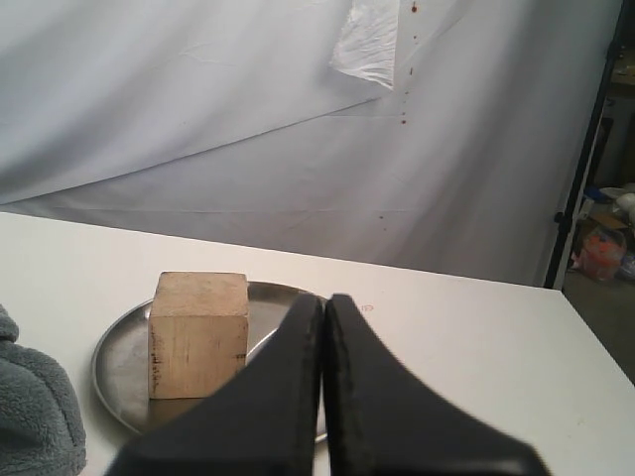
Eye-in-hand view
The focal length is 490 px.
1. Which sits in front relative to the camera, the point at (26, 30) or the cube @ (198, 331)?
cube @ (198, 331)
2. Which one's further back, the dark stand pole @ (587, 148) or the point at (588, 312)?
point at (588, 312)
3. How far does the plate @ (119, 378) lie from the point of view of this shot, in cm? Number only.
43.0
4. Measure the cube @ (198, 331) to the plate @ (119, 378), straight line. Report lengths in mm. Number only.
97
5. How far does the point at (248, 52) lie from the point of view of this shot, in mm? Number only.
1118
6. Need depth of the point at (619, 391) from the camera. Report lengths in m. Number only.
0.497
